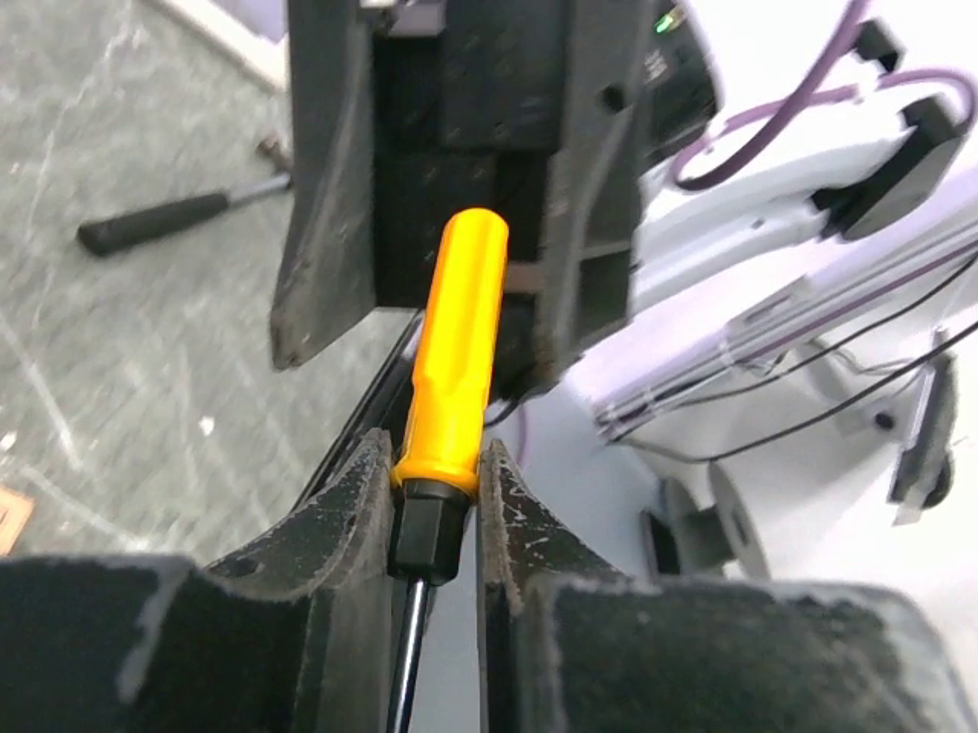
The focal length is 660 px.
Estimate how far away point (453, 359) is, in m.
0.132
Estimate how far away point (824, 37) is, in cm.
62.7
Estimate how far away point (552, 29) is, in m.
0.189
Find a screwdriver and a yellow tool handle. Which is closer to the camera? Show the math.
Screwdriver: at (434, 472), depth ~ 12.0 cm
Yellow tool handle: at (462, 313), depth ~ 14.0 cm
Compare the depths: 12.0 < 14.0
Closer to the camera: screwdriver
